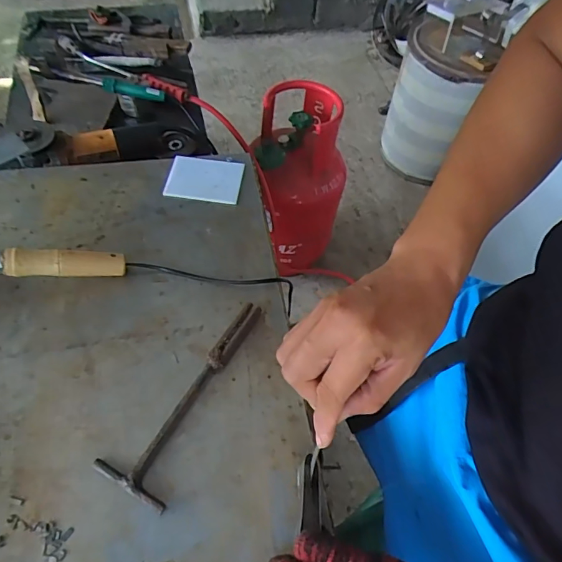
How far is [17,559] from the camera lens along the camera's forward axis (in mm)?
371

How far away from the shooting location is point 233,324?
19.56 inches

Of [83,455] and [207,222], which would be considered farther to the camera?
[207,222]

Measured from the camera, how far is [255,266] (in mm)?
558

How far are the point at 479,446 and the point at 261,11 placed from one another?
102.04 inches

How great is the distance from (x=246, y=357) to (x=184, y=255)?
159 mm

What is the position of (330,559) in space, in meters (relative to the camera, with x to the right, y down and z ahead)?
(0.037, 0.208, 0.333)

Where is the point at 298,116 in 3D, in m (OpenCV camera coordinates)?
(0.042, -0.405, 1.095)

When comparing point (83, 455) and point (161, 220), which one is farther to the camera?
point (161, 220)

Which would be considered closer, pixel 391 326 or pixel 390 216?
pixel 391 326

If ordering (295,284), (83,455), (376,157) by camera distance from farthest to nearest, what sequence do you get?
(376,157) > (295,284) > (83,455)

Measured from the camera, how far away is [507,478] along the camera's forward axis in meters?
0.363

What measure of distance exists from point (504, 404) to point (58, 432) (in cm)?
40.6

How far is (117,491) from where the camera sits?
399 millimetres

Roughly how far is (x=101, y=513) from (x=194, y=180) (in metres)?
0.420

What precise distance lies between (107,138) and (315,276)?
0.832 m

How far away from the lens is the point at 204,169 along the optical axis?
64.5 cm

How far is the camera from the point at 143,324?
19.67 inches

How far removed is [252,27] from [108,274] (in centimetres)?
225.4

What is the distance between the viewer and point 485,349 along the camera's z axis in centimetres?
39.7

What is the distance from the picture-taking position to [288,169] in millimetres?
1129

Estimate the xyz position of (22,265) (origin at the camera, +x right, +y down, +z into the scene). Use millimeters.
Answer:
(-276, -17, 475)

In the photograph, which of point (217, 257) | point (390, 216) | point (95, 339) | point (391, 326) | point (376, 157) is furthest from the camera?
point (376, 157)
